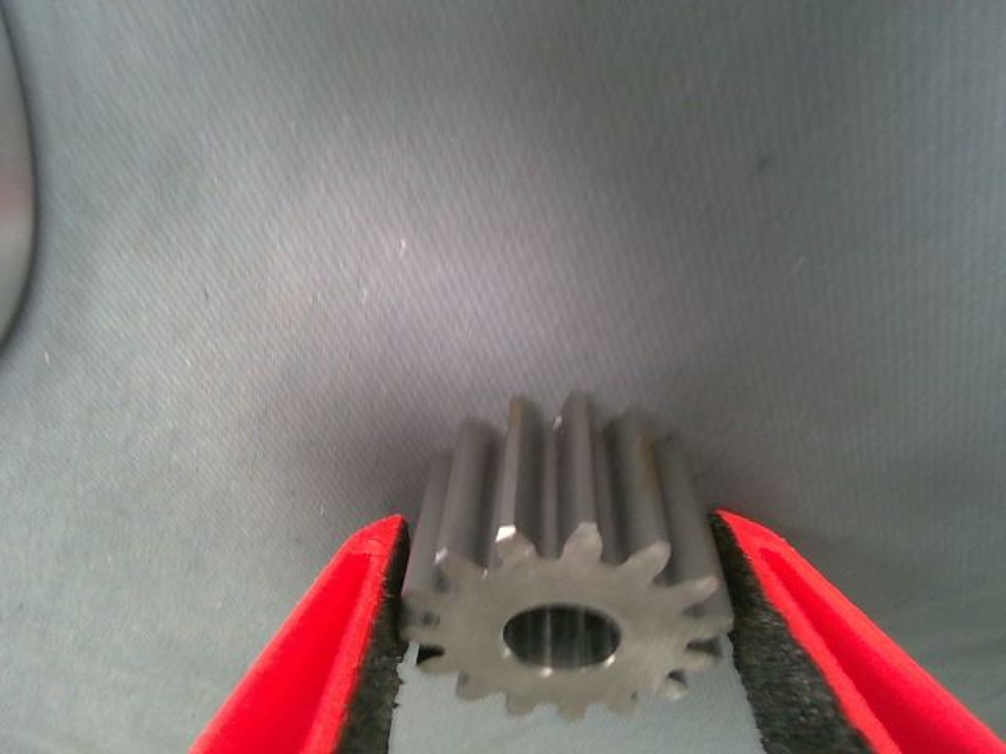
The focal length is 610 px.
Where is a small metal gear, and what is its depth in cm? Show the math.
Position in the image: (563, 588)
Opposite edges: (407, 570), (714, 545)
Span in the image = sqrt((714 - 407)**2 + (570 - 545)**2) = 308 px
Real span ~ 3.8 cm
Distance from the camera = focal length * real span / span in the image = 610 * 3.8 / 308 = 7.5 cm
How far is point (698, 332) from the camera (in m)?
0.08
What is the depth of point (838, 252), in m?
0.07
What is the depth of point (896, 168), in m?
0.07
